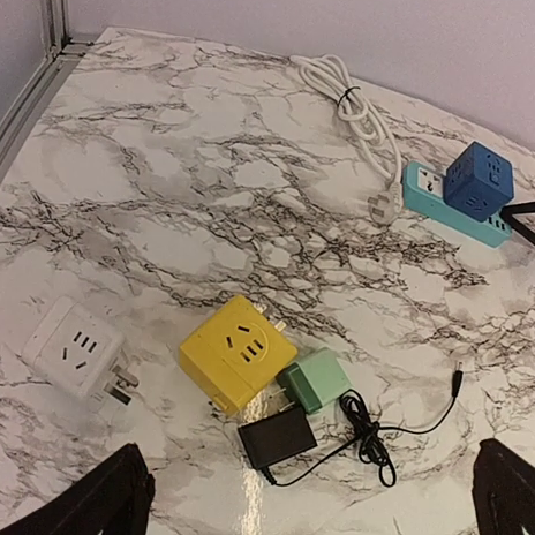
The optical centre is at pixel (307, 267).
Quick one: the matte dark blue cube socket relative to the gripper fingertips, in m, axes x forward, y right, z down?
0.304, 0.188, -0.145

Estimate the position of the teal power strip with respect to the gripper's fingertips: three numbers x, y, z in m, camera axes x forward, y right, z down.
0.346, 0.133, -0.151

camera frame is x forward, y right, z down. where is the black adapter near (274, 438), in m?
0.262, -0.023, 0.123

